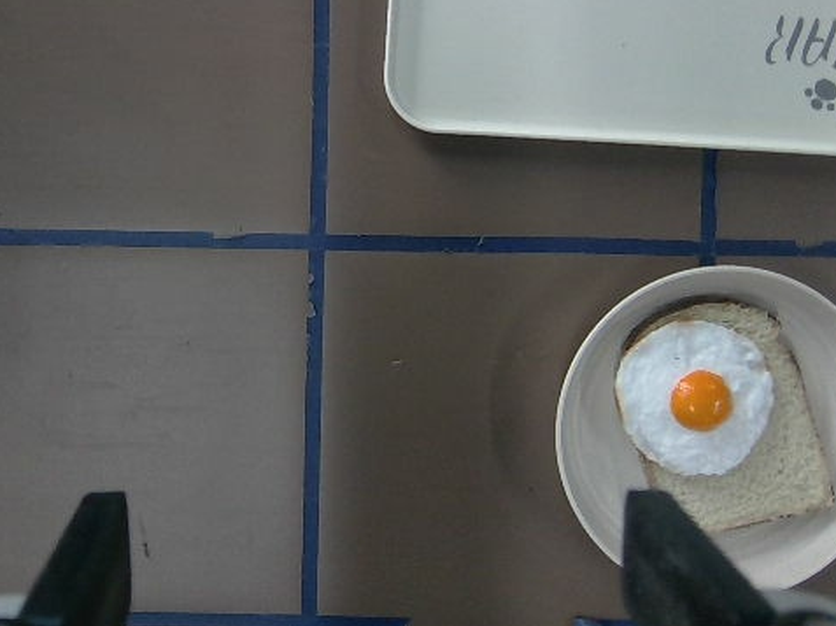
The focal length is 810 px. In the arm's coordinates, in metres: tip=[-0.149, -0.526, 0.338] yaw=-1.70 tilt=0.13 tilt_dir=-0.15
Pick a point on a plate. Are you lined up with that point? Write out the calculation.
Plate: at (779, 554)
Where the gripper would land: (330, 325)
Offset right in the image: about 0.266 m
Offset up in the image: about -0.142 m
Image right, in the arm's axes = (cos(yaw), sin(yaw)) = (cos(-1.70), sin(-1.70)) = (-0.129, -0.992)
Image up, in the arm's axes = (-sin(yaw), cos(yaw)) = (0.992, -0.129)
Move = offset right * image right + offset up * image up = 0.266 * (-0.129, -0.992) + (-0.142) * (0.992, -0.129) = (-0.175, -0.246) m
Goal = tip + move = (-0.149, -0.526) + (-0.175, -0.246) = (-0.324, -0.772) m
Distance to move = sqrt((-0.175)^2 + (-0.246)^2) = 0.302 m
Lined up (within 0.02 m)? 0.302 >= 0.02, so no
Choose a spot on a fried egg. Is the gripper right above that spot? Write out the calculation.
Fried egg: at (693, 379)
Where the gripper would land: (330, 325)
Offset right in the image: about 0.209 m
Offset up in the image: about -0.032 m
Image right, in the arm's axes = (cos(yaw), sin(yaw)) = (cos(-1.70), sin(-1.70)) = (-0.129, -0.992)
Image up, in the arm's axes = (-sin(yaw), cos(yaw)) = (0.992, -0.129)
Move = offset right * image right + offset up * image up = 0.209 * (-0.129, -0.992) + (-0.032) * (0.992, -0.129) = (-0.059, -0.203) m
Goal = tip + move = (-0.149, -0.526) + (-0.059, -0.203) = (-0.208, -0.729) m
Distance to move = sqrt((-0.059)^2 + (-0.203)^2) = 0.211 m
Lined up (within 0.02 m)? 0.211 >= 0.02, so no
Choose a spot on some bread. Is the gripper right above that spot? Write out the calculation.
Bread: at (782, 479)
Where the gripper would land: (330, 325)
Offset right in the image: about 0.267 m
Offset up in the image: about -0.095 m
Image right, in the arm's axes = (cos(yaw), sin(yaw)) = (cos(-1.70), sin(-1.70)) = (-0.129, -0.992)
Image up, in the arm's axes = (-sin(yaw), cos(yaw)) = (0.992, -0.129)
Move = offset right * image right + offset up * image up = 0.267 * (-0.129, -0.992) + (-0.095) * (0.992, -0.129) = (-0.129, -0.253) m
Goal = tip + move = (-0.149, -0.526) + (-0.129, -0.253) = (-0.278, -0.779) m
Distance to move = sqrt((-0.129)^2 + (-0.253)^2) = 0.284 m
Lined up (within 0.02 m)? 0.284 >= 0.02, so no
